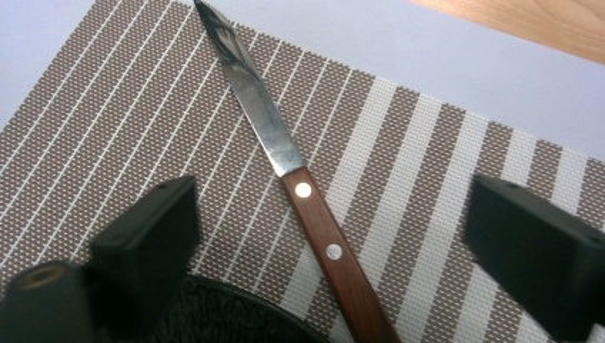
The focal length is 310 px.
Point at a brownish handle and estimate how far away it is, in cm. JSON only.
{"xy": [365, 319], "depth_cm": 11.2}
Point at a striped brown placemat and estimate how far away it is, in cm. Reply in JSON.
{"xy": [129, 120], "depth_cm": 14.4}
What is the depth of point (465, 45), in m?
0.154
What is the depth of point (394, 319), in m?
0.122
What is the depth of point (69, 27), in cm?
15.7
